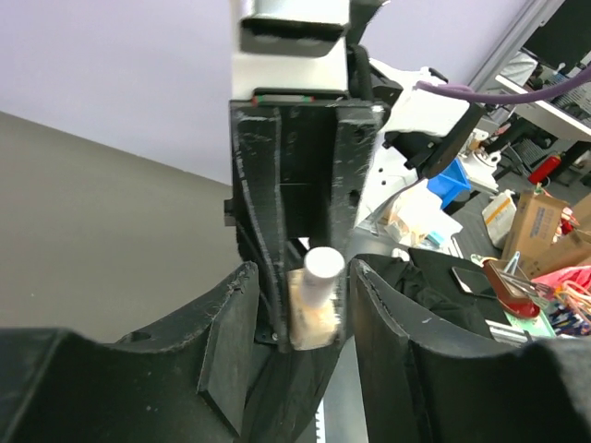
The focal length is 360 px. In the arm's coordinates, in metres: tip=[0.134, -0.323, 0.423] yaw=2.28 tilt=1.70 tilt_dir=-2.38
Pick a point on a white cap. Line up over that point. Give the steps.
White cap: pixel (323, 262)
Where the gripper would land: (302, 268)
Offset right in the image ≈ 0.008 m
Offset up in the image ≈ 0.001 m
Image right, in the arm's axes = (cos(yaw), sin(yaw)) = (cos(2.28), sin(2.28)) = (-0.651, 0.759)
Image up, in the arm's axes = (-sin(yaw), cos(yaw)) = (-0.759, -0.651)
Move = offset right × image right + offset up × image up = 0.008 × (-0.651, 0.759) + 0.001 × (-0.759, -0.651) = (-0.006, 0.005) m
New position = tip + move = (0.134, -0.323) + (-0.006, 0.005) = (0.128, -0.318) m
Distance to move = √((-0.006)² + 0.005²) = 0.008 m
Lined up to begin with (within 0.02 m)? 0.008 < 0.02, so yes
